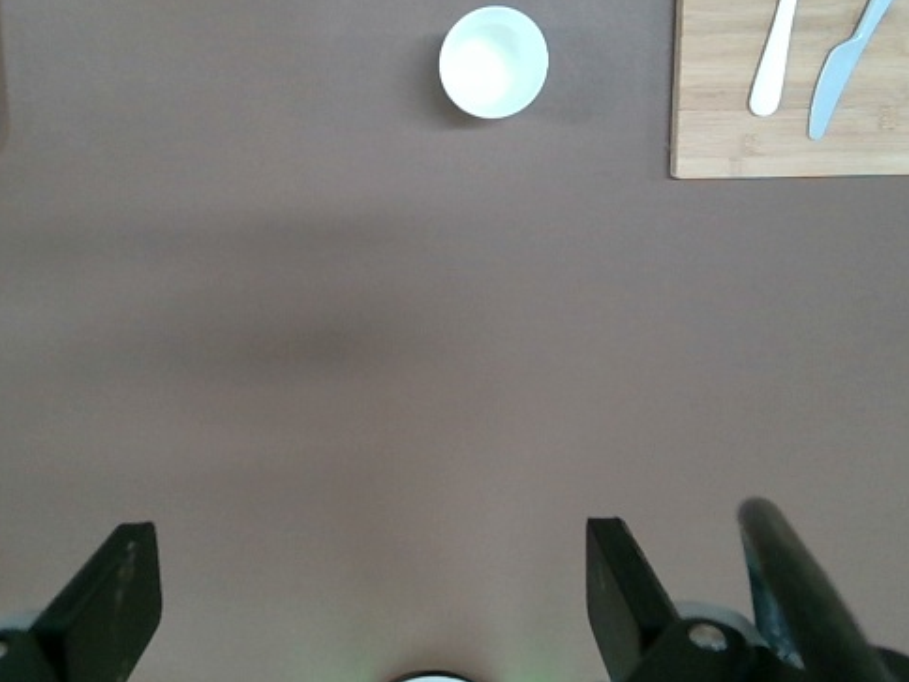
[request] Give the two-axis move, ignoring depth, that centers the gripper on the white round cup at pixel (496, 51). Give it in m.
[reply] Right by 0.072 meters, up by 0.174 meters.
